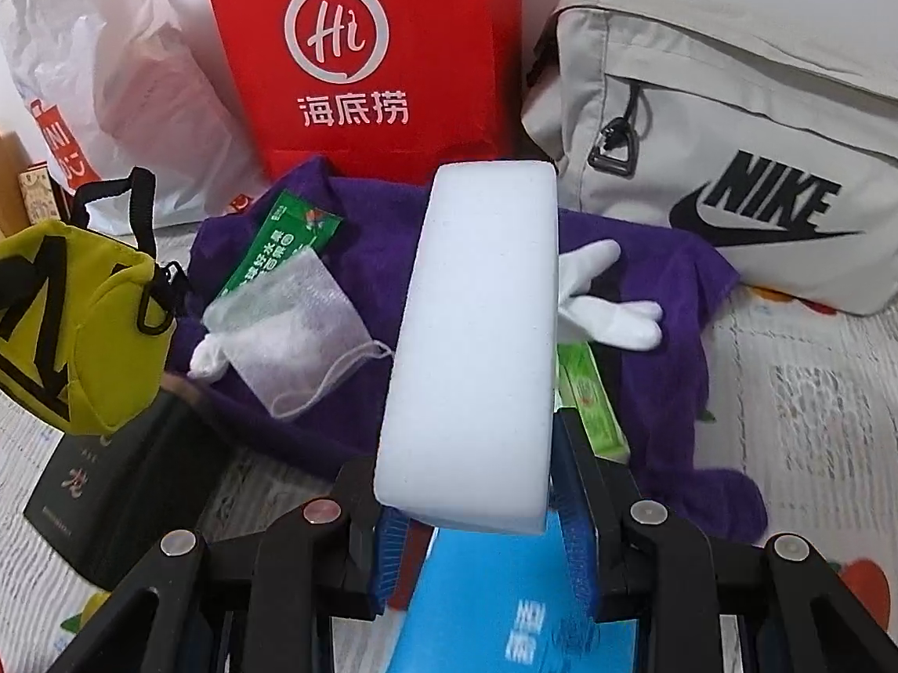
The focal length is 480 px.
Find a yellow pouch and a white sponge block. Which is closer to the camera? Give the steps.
Yellow pouch: pixel (77, 353), depth ~ 11.3 cm
White sponge block: pixel (468, 410), depth ~ 8.4 cm
Compare the depths: 8.4 < 11.3
Closer to the camera: white sponge block
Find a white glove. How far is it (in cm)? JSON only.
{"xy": [586, 318], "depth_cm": 27.9}
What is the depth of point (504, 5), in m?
0.305
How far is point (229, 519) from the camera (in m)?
0.219
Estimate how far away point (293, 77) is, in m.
0.330
